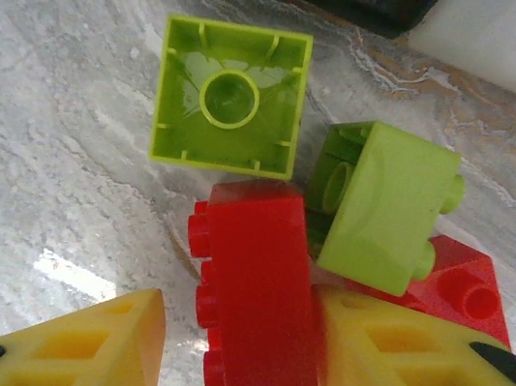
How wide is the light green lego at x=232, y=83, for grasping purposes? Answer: 0.031 m
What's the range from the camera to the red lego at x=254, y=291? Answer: 0.075 m
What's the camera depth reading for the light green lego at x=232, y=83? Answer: 0.086 m
